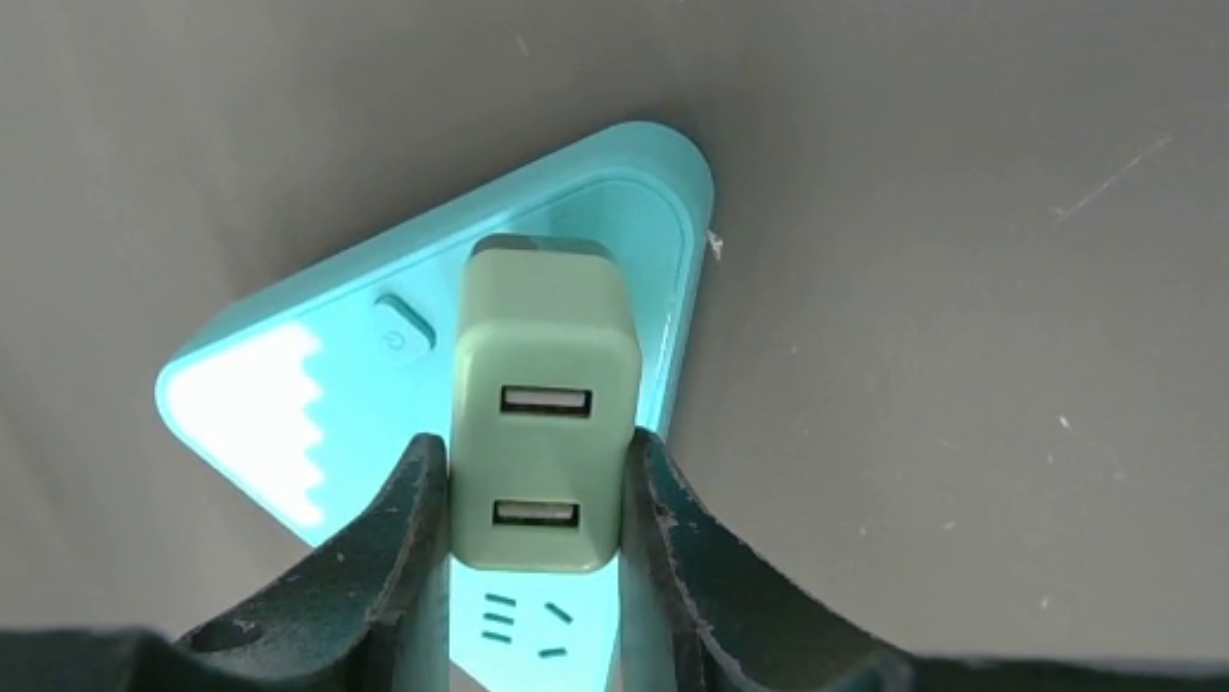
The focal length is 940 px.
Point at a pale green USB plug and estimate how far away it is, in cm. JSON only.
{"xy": [547, 346], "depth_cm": 12.5}
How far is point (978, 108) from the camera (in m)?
0.168
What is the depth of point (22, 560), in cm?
37.9
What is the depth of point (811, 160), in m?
0.184
